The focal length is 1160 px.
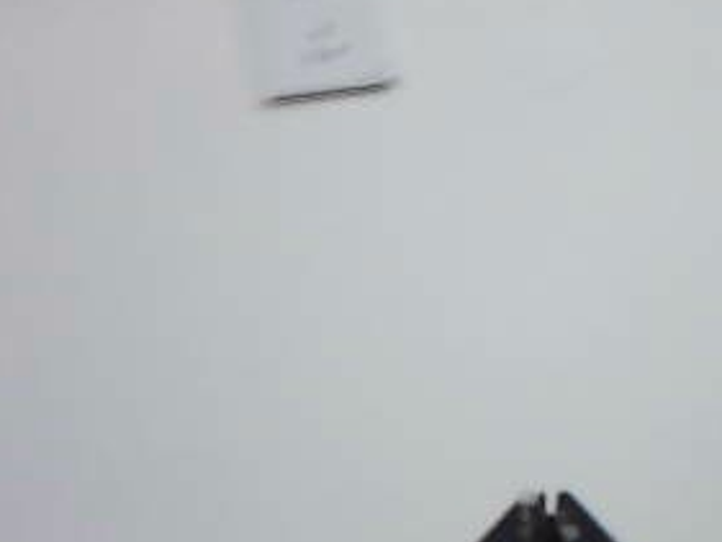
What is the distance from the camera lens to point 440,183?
78.0 cm

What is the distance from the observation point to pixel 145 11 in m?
0.777

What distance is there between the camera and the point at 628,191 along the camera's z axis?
78.3cm

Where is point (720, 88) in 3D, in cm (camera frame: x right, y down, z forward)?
(24.9, -12.8, 78.8)

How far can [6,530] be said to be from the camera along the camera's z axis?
0.756m

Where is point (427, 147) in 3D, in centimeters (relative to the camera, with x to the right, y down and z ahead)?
(4.4, -8.2, 78.1)

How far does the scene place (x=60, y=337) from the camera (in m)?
0.762

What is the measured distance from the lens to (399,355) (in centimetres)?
77.2

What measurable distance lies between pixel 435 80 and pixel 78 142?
228 mm

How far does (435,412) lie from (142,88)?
0.278m

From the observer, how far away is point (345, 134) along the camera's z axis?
77.9 cm

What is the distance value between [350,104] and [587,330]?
21.8 centimetres

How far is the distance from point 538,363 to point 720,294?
0.138 m

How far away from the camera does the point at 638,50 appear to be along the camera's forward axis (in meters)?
0.789

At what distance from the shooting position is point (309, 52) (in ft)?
2.563

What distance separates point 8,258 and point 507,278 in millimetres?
311

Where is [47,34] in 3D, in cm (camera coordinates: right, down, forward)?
(-19.2, -14.7, 77.3)

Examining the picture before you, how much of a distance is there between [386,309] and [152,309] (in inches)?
5.74
